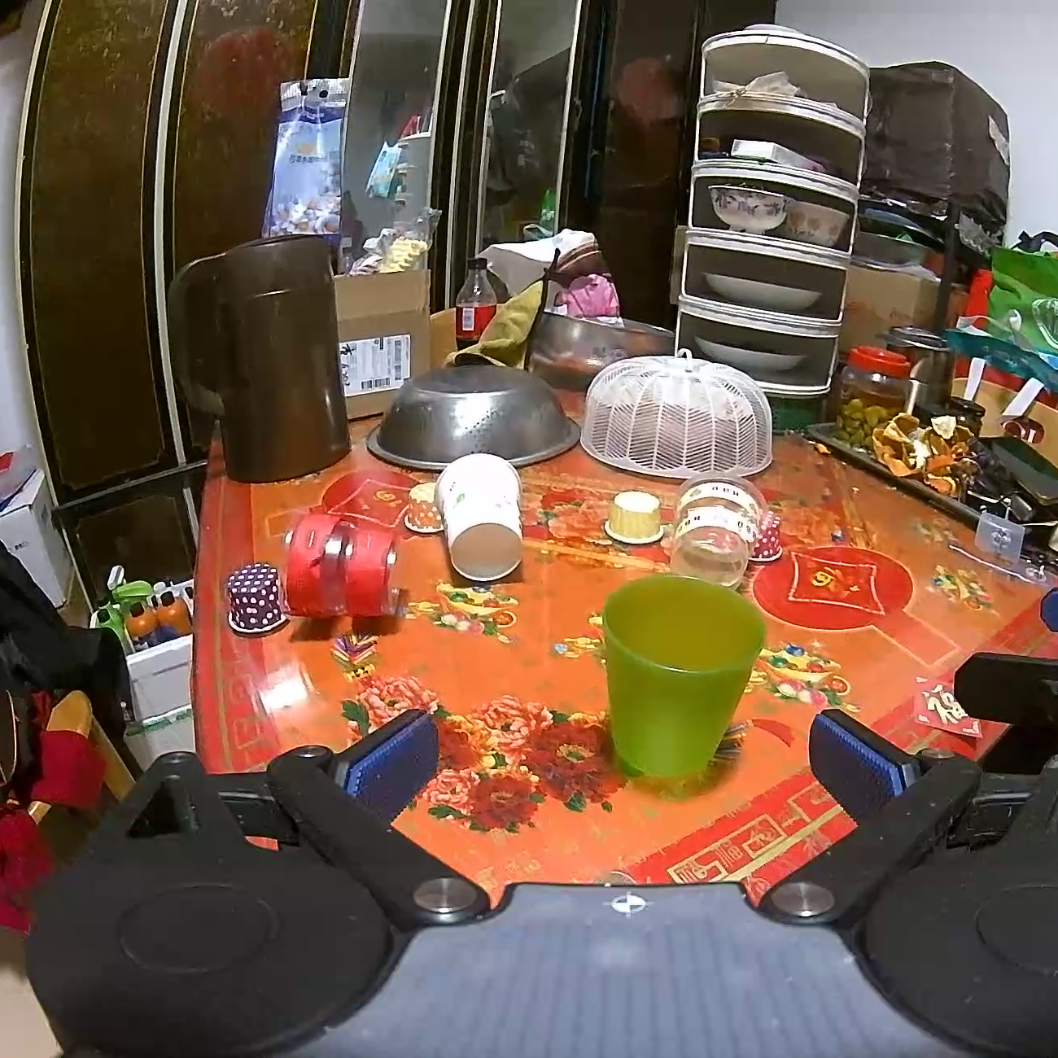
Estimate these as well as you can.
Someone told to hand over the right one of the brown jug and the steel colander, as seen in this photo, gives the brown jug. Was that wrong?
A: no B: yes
B
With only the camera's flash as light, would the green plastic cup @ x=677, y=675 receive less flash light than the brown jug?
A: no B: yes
A
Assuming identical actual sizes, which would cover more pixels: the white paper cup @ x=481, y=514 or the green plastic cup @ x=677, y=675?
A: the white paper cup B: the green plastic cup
B
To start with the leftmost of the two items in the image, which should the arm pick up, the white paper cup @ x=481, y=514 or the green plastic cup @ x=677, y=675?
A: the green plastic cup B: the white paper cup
B
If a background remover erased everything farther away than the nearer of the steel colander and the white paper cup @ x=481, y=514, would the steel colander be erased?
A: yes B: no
A
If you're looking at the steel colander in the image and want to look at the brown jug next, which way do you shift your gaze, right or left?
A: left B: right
A
